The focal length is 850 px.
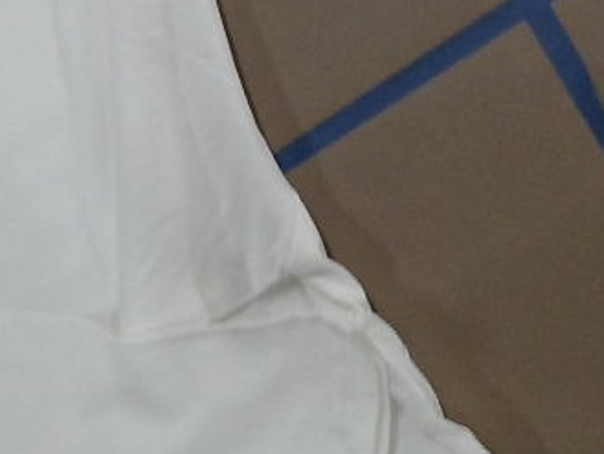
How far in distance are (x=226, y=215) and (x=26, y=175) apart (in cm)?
10.7

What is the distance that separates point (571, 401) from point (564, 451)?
0.060 ft

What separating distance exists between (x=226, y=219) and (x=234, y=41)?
0.246 feet

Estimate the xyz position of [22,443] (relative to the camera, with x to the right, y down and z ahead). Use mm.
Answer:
(-125, 98, 395)

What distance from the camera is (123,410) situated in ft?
1.220

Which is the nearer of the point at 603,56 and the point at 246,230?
the point at 603,56

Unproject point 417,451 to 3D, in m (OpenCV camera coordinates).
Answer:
(0.043, 0.084, 0.312)

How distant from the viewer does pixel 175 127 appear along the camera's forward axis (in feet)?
1.181

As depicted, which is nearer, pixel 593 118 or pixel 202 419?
pixel 593 118

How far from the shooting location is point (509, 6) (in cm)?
31.0

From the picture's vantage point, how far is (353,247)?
33.5 cm

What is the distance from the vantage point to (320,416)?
329mm

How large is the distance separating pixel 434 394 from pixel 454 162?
0.288 feet

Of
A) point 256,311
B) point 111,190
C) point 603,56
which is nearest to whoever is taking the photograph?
point 603,56

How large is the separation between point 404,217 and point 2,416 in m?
0.210

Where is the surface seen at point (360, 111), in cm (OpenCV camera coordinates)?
(2.3, -4.6, 33.4)

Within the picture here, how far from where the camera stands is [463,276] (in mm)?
315

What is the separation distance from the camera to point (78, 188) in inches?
15.19

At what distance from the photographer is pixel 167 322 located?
0.360 m

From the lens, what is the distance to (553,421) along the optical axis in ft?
0.983

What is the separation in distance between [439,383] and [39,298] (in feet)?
0.612

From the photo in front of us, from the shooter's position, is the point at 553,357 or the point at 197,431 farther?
the point at 197,431

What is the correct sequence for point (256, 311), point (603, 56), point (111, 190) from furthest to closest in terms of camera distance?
point (111, 190), point (256, 311), point (603, 56)
